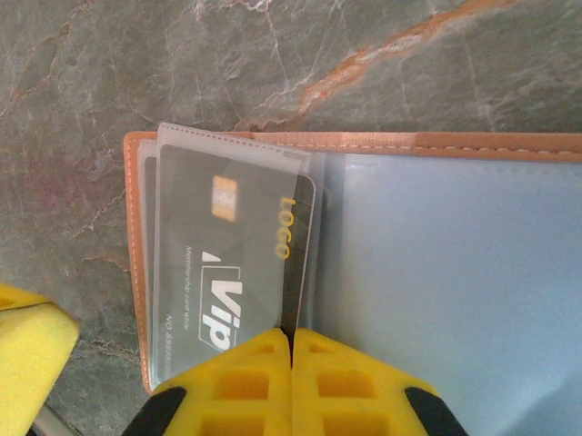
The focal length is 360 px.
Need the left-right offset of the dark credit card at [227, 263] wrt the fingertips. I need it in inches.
Around 0.8in to the left.
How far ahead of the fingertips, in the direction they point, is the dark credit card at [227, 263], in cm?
1.7cm forward.
